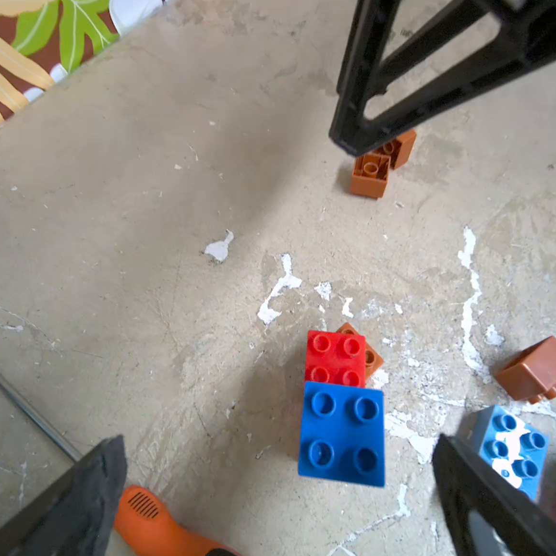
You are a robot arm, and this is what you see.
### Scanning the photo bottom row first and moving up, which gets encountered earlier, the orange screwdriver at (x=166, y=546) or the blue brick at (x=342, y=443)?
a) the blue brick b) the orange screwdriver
b

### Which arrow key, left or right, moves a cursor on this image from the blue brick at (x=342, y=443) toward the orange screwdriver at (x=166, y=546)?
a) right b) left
b

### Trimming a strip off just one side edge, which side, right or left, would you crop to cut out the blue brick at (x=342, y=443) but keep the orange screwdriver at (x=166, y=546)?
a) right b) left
a

